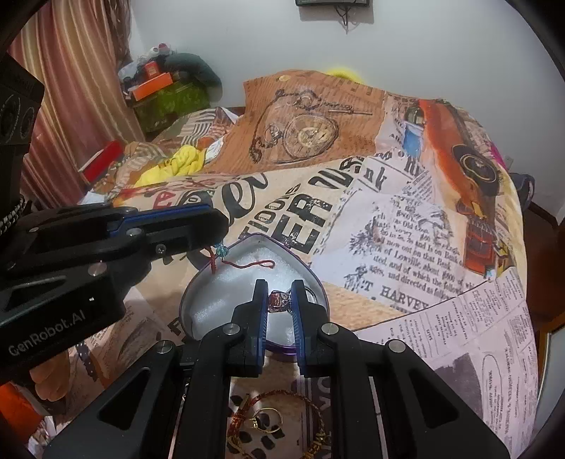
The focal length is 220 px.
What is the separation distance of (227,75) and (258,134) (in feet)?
3.998

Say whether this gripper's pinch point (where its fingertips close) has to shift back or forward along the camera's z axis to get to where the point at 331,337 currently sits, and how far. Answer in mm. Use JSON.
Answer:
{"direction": "back", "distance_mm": 58}

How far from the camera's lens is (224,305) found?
0.147 m

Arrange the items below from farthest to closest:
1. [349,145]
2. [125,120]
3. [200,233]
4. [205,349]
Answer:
1. [125,120]
2. [349,145]
3. [200,233]
4. [205,349]

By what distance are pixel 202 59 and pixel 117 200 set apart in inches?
60.09

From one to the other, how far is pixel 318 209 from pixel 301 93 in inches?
15.95

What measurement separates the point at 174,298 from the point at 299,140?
40.8 cm

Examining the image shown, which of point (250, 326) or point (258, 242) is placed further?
point (258, 242)

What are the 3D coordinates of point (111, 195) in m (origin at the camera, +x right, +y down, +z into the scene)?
(-0.597, -0.140, 0.624)

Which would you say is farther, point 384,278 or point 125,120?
point 125,120

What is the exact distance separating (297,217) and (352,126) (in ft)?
1.012

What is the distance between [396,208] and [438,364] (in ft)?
0.532

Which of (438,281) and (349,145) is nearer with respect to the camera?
(438,281)

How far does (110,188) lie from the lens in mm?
665

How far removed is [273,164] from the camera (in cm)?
45.3

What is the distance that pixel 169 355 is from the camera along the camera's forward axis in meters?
0.061

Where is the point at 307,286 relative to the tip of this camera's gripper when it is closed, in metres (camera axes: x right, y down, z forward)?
(0.022, 0.002, 0.026)

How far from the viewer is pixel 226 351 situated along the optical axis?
0.067 meters

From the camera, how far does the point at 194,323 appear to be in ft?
0.433

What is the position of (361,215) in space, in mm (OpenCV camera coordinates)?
(88, -19, 213)

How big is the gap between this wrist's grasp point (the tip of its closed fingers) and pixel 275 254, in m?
0.054

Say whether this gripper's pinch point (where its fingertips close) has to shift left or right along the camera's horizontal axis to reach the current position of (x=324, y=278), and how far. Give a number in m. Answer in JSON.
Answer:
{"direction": "right", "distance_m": 0.041}

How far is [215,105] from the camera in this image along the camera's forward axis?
4.961 ft

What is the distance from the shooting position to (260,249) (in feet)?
0.601

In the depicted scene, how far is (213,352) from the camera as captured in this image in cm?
6.5

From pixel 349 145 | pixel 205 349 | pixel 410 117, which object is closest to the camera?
pixel 205 349

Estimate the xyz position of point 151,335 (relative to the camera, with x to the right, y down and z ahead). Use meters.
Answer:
(-0.106, 0.088, 0.151)
